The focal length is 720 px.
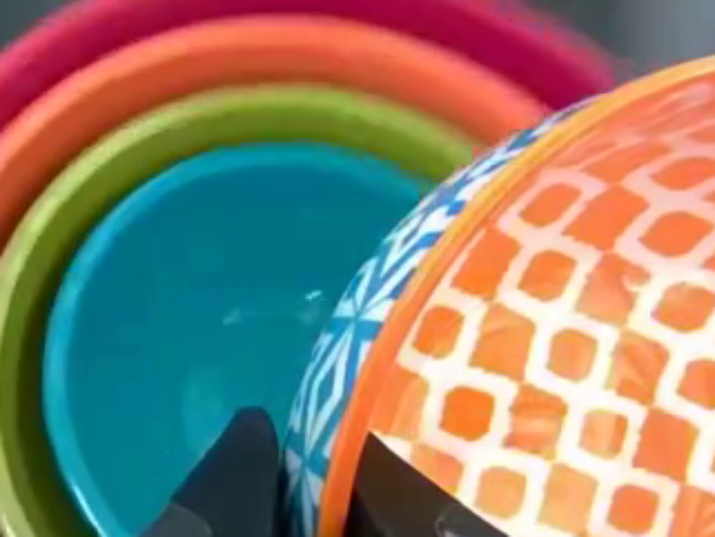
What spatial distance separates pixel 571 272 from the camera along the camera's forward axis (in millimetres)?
139

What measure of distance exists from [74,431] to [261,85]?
0.119 meters

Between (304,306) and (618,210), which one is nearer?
(618,210)

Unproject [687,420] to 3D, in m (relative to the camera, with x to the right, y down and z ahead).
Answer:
(0.063, 0.030, 0.150)

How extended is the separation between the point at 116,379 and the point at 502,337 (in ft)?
0.356

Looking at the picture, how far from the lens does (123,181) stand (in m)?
0.204

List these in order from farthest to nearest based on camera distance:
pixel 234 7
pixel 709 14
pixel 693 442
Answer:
pixel 709 14 → pixel 234 7 → pixel 693 442

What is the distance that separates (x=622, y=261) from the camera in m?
0.142

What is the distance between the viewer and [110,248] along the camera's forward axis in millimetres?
193

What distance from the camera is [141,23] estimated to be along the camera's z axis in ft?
0.686

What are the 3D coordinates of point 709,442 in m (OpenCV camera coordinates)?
(0.067, 0.034, 0.150)

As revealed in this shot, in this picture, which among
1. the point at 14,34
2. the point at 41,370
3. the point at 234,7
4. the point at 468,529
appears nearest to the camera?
the point at 468,529

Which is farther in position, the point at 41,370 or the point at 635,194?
the point at 41,370

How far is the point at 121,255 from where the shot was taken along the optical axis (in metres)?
0.196

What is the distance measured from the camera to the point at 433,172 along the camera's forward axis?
0.783 ft

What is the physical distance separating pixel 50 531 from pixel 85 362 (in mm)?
45

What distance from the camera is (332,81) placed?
9.26 inches

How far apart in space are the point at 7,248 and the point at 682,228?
156mm

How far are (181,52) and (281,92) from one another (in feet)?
0.108

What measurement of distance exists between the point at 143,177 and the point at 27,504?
0.098 meters

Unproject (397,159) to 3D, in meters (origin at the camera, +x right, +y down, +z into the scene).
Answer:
(0.011, -0.034, 0.238)

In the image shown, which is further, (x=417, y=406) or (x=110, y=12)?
(x=110, y=12)

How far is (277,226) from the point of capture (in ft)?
0.733
